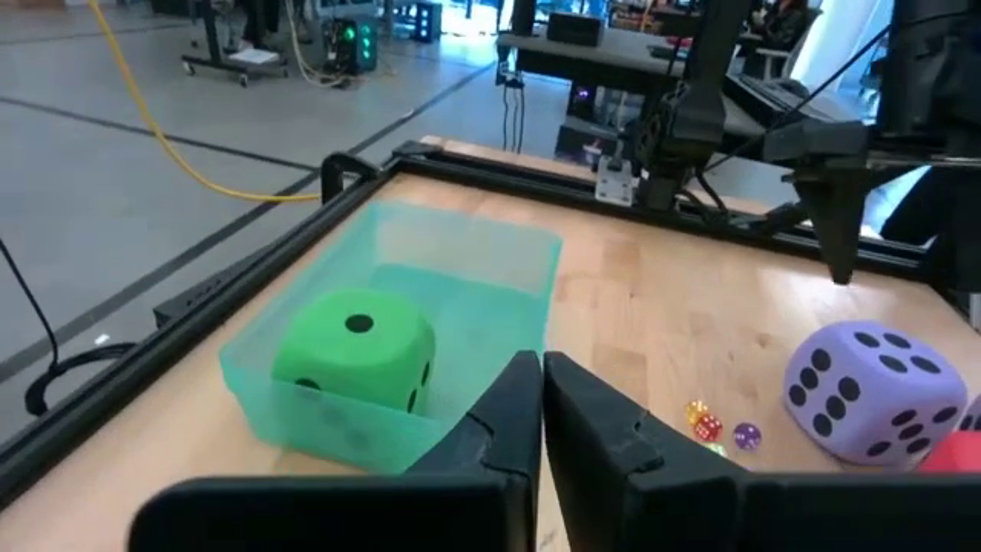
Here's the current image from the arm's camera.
<question>Identify whether the tray at (459, 292) is left or right of the gripper in the image.</question>
<answer>left</answer>
<question>Give the along-axis distance from the fingertip plane to the tray at (459, 292). Round it.</question>
<answer>about 35 cm</answer>
